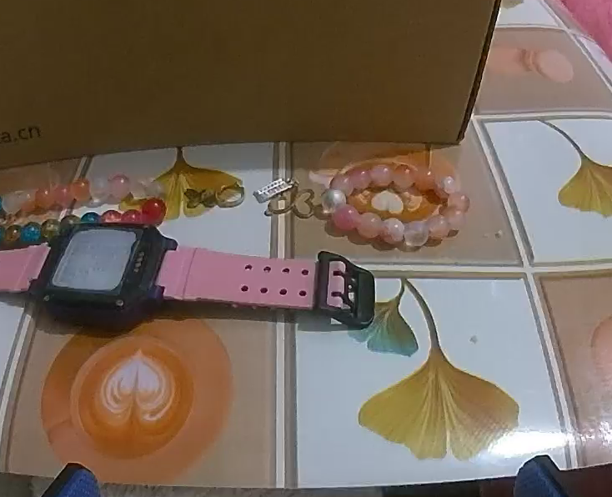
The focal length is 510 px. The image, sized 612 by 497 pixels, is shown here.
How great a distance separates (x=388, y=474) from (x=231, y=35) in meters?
0.185

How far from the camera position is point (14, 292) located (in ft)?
0.607

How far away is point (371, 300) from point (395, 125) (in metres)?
0.099

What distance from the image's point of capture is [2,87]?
0.217 m

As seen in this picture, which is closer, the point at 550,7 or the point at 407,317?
the point at 407,317

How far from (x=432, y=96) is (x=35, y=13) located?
185mm

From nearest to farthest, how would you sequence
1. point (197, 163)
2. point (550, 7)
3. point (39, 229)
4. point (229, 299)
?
point (229, 299) → point (39, 229) → point (197, 163) → point (550, 7)

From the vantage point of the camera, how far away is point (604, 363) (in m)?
0.170

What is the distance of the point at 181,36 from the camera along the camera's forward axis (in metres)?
0.209

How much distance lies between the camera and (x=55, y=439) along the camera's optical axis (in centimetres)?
15.2

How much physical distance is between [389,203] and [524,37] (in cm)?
19.2

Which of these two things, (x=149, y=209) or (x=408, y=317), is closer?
(x=408, y=317)

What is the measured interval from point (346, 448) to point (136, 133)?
17.8cm

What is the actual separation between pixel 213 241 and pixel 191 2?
103 mm

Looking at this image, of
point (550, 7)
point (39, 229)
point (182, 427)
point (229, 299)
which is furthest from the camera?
point (550, 7)

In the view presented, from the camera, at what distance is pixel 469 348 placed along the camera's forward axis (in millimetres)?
176

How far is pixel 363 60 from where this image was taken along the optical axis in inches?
8.69

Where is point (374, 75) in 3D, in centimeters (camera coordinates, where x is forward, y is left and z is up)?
(22.6, -3.1, 8.0)

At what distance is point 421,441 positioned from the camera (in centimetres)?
15.4

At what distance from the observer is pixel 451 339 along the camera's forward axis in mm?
178

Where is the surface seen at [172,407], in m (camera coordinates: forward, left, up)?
(0.161, 0.045, -0.052)

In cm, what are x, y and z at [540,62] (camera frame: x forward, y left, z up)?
(29.1, -14.8, 12.4)
